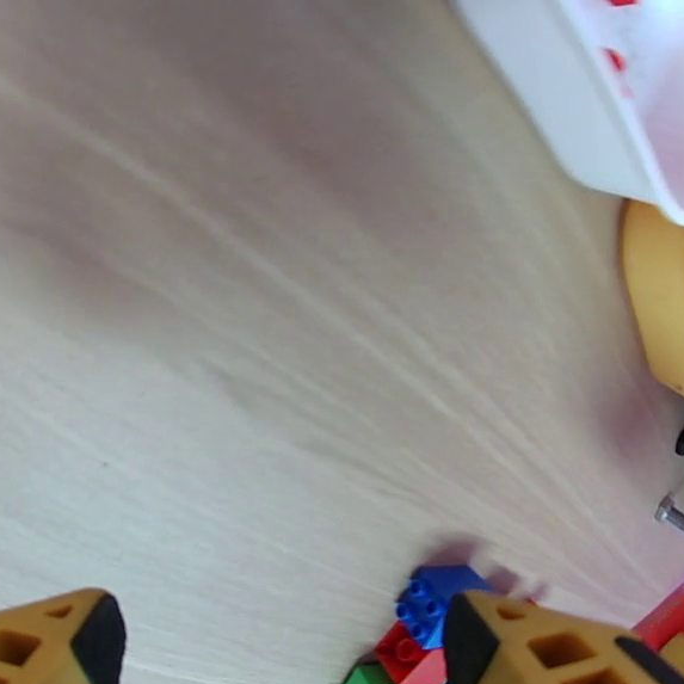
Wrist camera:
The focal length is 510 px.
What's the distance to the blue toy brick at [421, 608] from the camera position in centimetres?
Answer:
22.3
